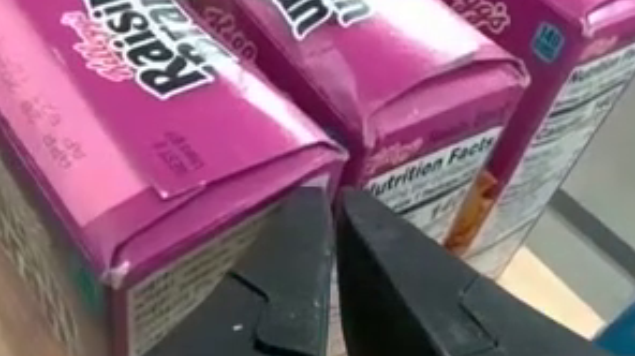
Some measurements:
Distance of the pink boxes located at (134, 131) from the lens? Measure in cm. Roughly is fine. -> approximately 10 cm
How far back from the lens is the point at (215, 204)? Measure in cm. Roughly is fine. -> approximately 10 cm
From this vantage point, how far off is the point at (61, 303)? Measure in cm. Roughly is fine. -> approximately 12 cm
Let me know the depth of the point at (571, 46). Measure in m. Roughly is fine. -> approximately 0.15 m
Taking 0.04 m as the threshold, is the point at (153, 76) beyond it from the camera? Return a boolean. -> true
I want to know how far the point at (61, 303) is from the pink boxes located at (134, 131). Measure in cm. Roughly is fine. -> approximately 4 cm
